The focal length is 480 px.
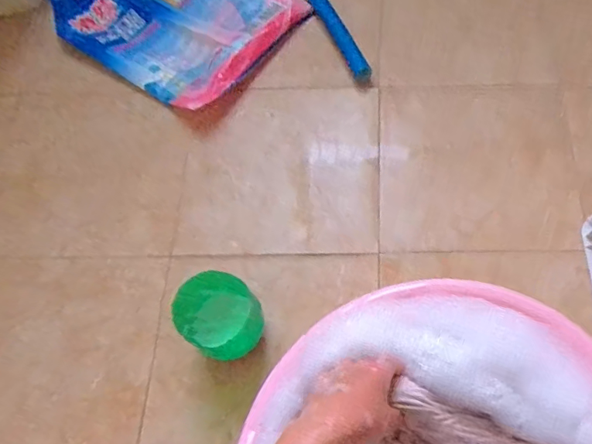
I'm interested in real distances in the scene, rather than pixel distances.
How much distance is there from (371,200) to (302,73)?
26.6cm

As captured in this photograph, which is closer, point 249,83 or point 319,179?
point 319,179

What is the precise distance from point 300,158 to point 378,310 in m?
0.38

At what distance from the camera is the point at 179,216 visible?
756 millimetres

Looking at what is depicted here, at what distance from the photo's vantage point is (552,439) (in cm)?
39.3

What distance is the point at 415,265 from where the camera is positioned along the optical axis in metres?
0.67

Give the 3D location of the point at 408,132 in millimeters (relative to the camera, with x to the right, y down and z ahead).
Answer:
(184, -142, 782)

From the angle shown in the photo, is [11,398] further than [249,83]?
No

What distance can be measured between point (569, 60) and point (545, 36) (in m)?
0.07

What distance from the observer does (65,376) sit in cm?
68.5

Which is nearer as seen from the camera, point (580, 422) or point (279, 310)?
point (580, 422)

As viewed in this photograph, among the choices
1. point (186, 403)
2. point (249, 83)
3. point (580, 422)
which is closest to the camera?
point (580, 422)

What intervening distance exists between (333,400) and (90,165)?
2.197ft

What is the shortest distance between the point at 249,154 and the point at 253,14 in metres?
0.28

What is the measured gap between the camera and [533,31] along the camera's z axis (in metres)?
0.87

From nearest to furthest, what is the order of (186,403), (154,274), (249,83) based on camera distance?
(186,403)
(154,274)
(249,83)

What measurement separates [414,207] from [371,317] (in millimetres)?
301

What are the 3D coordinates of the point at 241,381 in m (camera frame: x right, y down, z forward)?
(-0.068, 0.207, 0.621)

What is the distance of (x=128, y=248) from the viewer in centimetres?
76.8

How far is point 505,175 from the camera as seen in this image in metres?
0.72

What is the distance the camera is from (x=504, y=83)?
2.728 feet

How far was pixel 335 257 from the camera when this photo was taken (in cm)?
69.4

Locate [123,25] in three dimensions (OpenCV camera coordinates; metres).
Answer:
(-0.286, -0.334, 0.972)
